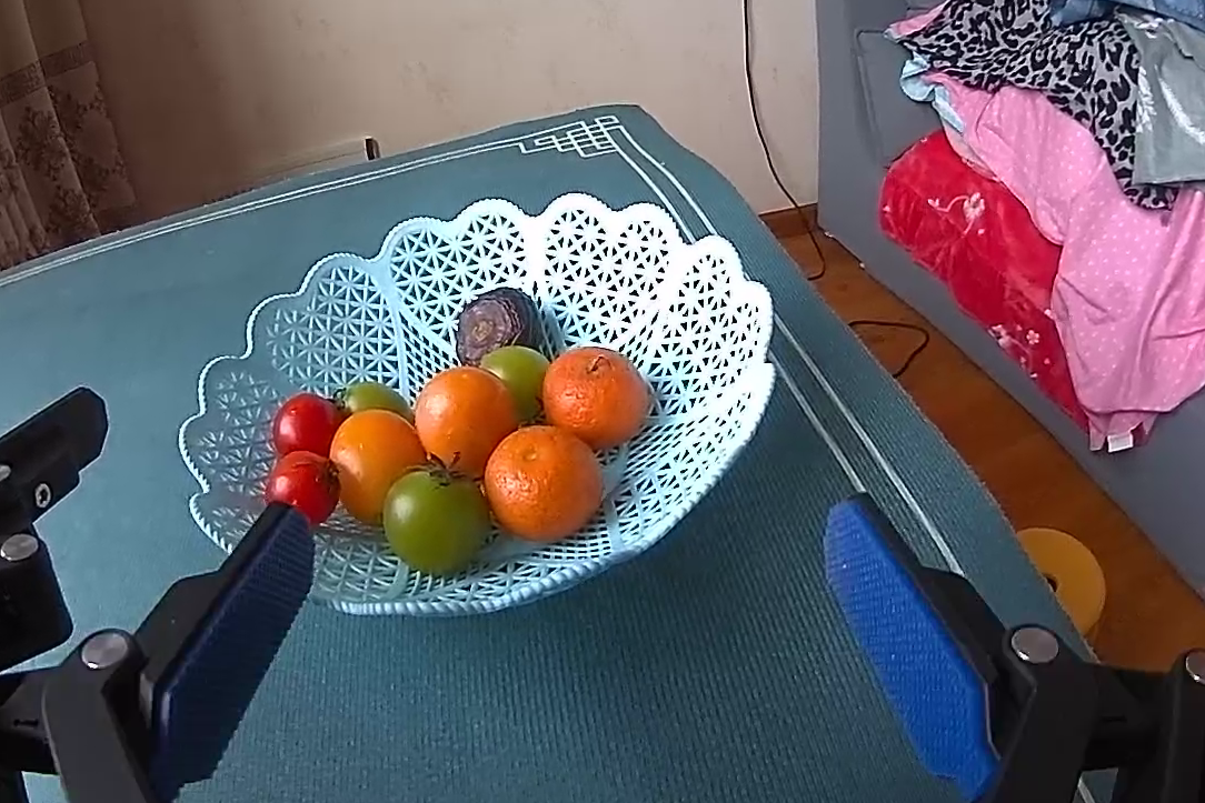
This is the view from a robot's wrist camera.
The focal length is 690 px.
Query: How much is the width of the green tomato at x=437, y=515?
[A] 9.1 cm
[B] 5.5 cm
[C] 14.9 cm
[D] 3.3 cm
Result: D
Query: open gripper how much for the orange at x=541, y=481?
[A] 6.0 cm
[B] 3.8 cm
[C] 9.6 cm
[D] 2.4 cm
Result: B
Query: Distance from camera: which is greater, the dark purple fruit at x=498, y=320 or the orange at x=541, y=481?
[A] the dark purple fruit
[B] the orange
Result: A
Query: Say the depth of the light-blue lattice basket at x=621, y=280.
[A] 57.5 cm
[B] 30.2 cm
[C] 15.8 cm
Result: B
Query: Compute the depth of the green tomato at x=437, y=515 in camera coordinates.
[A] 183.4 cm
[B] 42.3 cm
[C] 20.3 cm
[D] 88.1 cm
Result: C
